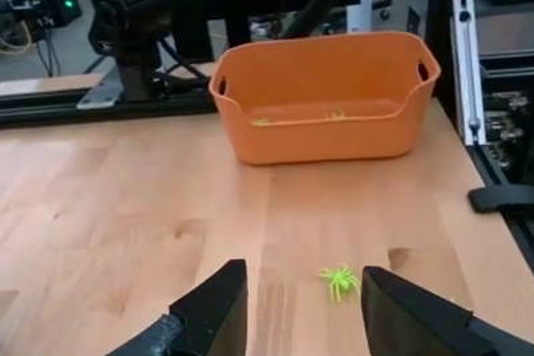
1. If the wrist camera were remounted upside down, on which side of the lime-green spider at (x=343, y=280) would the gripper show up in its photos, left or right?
right
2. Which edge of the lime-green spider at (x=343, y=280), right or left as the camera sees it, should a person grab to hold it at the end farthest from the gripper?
right
